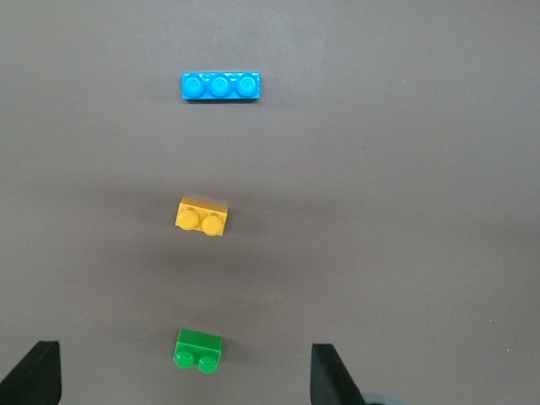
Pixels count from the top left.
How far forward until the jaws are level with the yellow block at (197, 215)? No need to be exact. approx. 38 centimetres
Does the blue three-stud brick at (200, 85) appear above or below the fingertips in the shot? above
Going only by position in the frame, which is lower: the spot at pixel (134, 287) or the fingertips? the fingertips
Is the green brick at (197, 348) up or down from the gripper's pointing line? down
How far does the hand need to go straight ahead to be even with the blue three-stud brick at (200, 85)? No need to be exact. approx. 35 centimetres
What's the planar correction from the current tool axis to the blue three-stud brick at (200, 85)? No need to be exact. left 1 centimetre and up 16 centimetres
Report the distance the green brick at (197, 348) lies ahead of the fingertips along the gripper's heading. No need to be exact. approx. 40 centimetres
